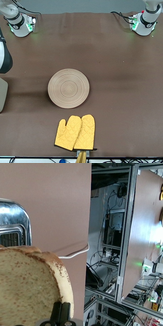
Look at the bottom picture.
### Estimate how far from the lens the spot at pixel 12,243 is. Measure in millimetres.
295 millimetres

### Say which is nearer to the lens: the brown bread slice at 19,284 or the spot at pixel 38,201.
the brown bread slice at 19,284

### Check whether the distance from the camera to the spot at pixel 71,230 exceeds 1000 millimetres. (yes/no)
no

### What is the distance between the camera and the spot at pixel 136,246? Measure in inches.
61.9 inches

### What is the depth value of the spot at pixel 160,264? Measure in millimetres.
1877 millimetres

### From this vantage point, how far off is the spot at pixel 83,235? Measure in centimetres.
78.5 centimetres

